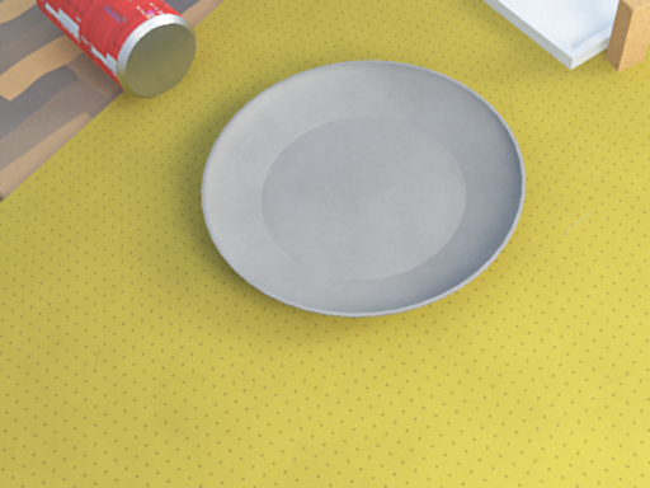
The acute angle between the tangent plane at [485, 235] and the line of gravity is 67°.
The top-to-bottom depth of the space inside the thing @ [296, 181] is 1.8 centimetres.
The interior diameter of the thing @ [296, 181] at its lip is 20.2 centimetres.
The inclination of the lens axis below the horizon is 55°.
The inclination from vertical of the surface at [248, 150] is 69°.
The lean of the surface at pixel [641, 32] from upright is 0°.
